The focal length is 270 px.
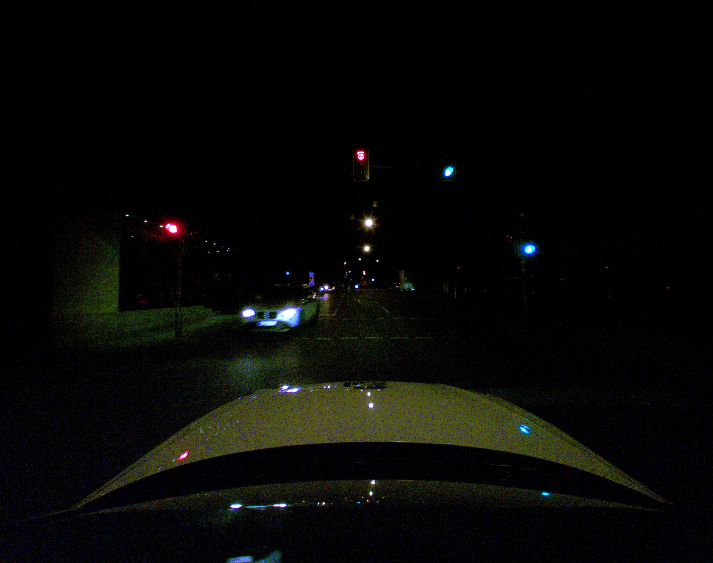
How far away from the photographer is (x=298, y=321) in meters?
8.33

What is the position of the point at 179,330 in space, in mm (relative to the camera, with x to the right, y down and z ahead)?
(-5132, 1410, 7538)

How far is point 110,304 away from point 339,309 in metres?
9.87

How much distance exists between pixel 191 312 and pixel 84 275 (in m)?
4.14

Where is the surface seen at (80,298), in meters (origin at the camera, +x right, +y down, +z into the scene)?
(-6.68, 0.45, 6.35)

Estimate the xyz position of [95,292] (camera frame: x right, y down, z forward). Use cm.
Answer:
(-670, 32, 673)

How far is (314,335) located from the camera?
303 inches

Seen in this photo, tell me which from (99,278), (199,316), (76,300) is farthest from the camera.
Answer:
(199,316)

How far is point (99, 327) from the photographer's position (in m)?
6.77

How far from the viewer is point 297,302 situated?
8.73 m

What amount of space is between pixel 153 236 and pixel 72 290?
293cm

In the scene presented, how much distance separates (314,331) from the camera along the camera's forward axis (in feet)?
27.3

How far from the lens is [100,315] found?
22.3ft

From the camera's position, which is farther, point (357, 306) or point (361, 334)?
point (357, 306)

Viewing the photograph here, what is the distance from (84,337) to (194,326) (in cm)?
286

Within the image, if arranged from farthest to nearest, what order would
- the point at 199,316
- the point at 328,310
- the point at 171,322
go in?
the point at 328,310
the point at 199,316
the point at 171,322

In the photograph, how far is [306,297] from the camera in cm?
953

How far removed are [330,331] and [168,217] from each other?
6.90 meters

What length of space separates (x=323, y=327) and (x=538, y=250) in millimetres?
29228

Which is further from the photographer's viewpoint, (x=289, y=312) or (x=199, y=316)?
(x=199, y=316)

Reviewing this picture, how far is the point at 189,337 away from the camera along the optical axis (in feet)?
24.4

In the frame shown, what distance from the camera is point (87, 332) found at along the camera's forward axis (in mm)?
6509

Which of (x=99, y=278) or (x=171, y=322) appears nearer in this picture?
(x=99, y=278)
